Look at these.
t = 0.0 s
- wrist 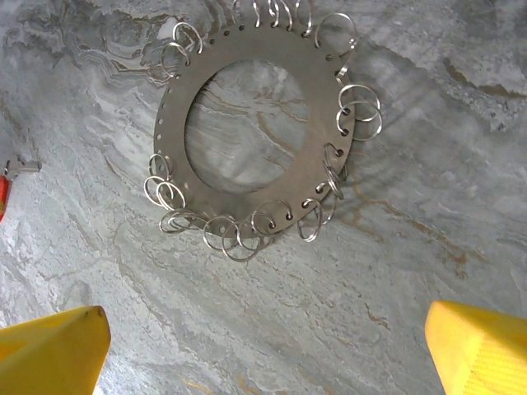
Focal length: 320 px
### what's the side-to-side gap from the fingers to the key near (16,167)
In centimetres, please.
Left: 23.5 cm

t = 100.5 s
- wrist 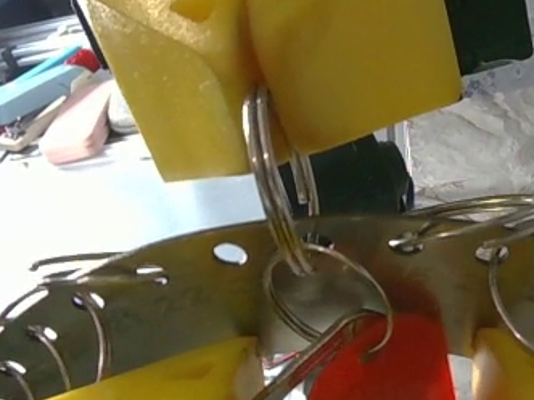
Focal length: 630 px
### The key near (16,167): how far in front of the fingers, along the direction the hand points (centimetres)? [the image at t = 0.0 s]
21.6 cm

